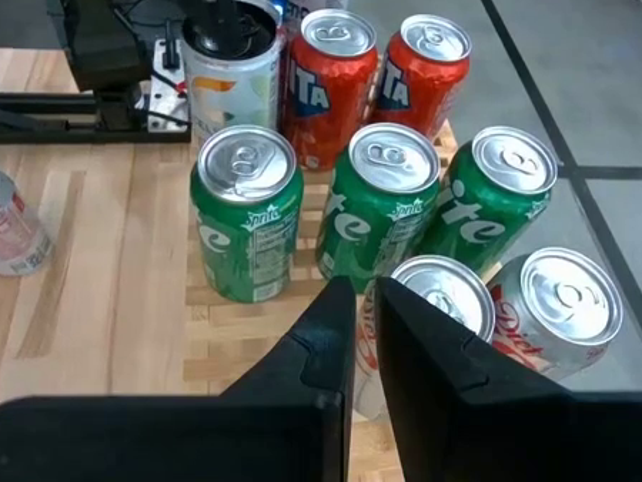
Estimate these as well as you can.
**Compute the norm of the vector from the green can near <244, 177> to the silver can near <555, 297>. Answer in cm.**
16.8 cm or so.

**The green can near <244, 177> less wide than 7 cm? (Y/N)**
Y

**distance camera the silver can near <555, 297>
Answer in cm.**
22.9 cm.

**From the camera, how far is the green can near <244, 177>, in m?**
It's about 0.243 m away.

